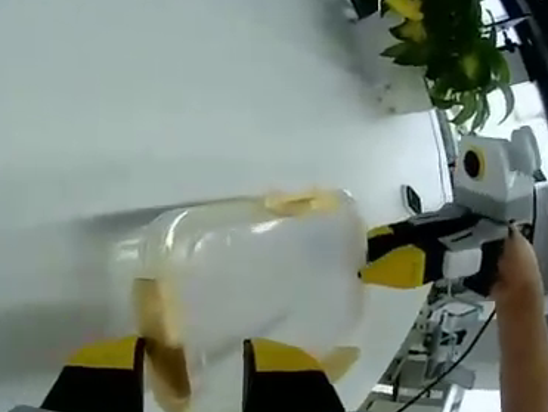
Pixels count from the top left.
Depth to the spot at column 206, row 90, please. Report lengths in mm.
218 mm.

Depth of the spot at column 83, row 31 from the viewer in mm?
144 mm.

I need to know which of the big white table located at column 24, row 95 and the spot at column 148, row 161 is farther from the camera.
The spot at column 148, row 161.

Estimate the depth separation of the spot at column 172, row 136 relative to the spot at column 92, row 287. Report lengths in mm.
50 mm.

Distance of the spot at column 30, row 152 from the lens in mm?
120 mm.

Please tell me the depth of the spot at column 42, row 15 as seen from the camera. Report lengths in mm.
122 mm.

